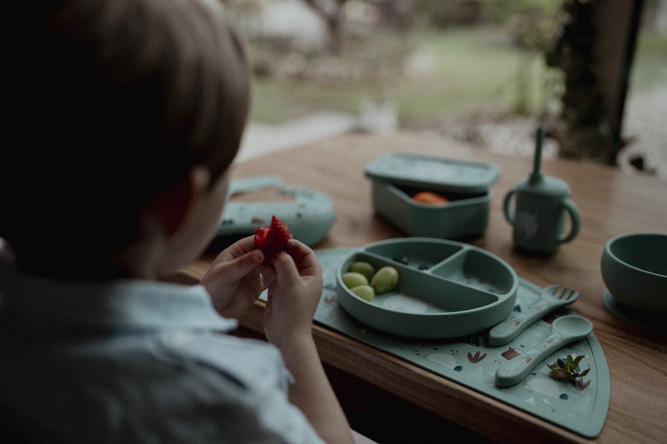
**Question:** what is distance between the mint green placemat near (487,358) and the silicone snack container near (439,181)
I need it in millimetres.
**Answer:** 331mm

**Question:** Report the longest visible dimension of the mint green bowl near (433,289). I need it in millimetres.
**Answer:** 193mm

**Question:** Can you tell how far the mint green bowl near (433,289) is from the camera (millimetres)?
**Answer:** 875mm

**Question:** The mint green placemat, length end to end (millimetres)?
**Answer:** 339mm

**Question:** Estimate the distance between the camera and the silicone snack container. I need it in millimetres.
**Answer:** 1056mm

